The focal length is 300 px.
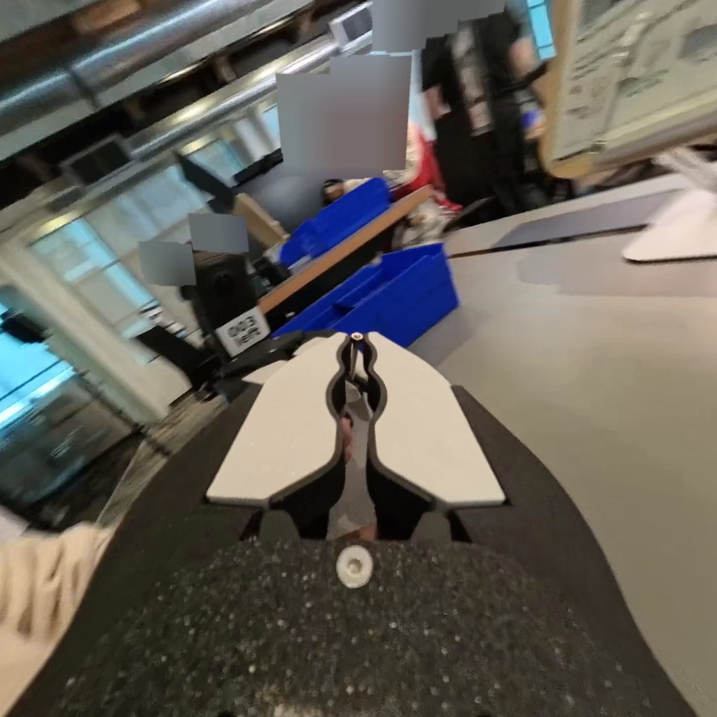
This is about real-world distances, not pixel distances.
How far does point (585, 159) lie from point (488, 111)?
941mm

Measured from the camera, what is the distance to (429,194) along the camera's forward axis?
2.884 feet

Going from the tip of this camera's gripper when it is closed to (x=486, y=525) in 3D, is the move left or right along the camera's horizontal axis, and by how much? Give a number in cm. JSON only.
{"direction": "right", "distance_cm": 2.6}

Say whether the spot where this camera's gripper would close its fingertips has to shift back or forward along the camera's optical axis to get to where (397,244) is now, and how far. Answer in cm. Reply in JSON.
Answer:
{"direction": "forward", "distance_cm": 115.8}

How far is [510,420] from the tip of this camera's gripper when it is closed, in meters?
0.18

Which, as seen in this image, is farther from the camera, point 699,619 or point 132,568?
point 699,619

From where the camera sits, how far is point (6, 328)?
2.67 meters

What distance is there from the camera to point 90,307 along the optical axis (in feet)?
13.66

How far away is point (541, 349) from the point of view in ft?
0.99

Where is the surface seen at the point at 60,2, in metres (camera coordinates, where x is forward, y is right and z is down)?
(1.805, -1.790, -2.137)

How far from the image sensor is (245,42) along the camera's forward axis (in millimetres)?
3304

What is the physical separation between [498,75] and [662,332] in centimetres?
130.9

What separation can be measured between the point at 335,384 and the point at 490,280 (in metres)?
0.48

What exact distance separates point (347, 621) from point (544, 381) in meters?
0.28

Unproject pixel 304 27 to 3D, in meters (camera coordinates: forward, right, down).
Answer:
(3.820, -0.680, -4.204)

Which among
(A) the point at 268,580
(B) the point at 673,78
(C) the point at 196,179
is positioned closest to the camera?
(A) the point at 268,580

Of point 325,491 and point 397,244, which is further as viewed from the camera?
point 397,244

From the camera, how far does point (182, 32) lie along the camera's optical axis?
2.44 m

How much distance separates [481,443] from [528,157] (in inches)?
67.34

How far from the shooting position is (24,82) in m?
2.12

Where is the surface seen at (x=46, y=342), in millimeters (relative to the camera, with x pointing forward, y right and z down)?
(3736, -3879, -202)

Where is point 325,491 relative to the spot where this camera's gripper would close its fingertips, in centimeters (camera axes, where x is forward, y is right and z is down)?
(-7.3, -0.7, 4.1)

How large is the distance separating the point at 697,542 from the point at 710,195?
0.43 metres

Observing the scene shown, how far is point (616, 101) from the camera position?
10.74 inches

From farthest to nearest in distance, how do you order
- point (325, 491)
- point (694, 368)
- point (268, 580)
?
point (694, 368), point (325, 491), point (268, 580)

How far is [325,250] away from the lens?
0.94 meters

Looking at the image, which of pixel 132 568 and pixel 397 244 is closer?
pixel 132 568
